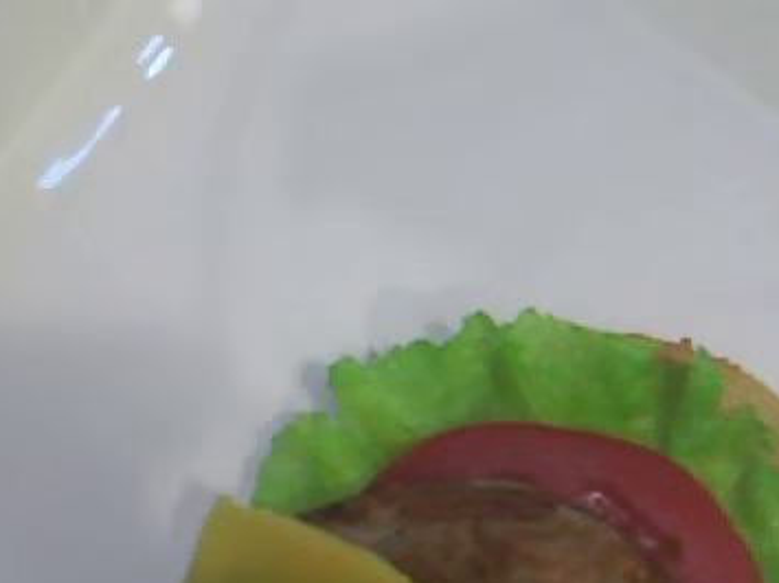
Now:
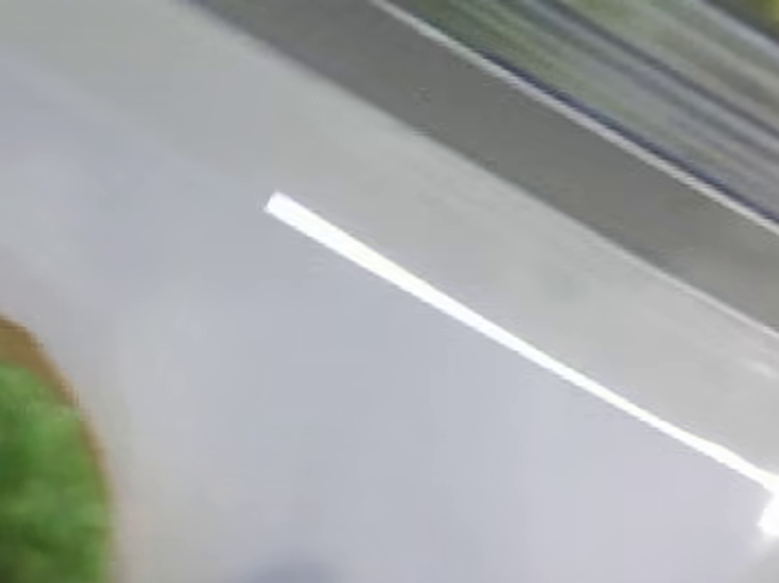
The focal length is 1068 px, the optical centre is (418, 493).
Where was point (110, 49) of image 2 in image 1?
out of view
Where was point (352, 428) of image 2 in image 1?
out of view
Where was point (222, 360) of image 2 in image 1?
out of view
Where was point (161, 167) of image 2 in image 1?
out of view
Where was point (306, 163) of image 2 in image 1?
out of view
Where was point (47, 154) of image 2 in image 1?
out of view
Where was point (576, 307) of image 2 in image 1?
out of view
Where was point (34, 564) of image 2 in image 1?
out of view
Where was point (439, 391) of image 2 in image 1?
out of view
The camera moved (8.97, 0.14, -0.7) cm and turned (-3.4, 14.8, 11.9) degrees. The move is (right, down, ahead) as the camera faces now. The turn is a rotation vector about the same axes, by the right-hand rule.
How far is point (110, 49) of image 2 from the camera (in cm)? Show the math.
In image 1: out of view, so can't triangulate
Depth by eye: about 21.3 cm
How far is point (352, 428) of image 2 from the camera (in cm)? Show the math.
In image 1: out of view, so can't triangulate
Depth by eye: about 21.6 cm
